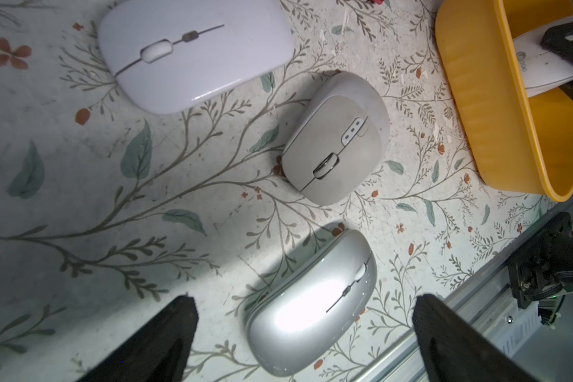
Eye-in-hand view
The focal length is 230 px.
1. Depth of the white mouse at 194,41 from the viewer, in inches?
4.9 in.
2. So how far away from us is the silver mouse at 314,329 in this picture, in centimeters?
15.4 cm.
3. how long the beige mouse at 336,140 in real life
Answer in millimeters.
88 mm.
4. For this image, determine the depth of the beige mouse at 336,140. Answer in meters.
0.152 m.
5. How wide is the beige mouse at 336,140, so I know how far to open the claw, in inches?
2.4 in.
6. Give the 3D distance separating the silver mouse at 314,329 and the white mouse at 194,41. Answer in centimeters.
17.9 cm.
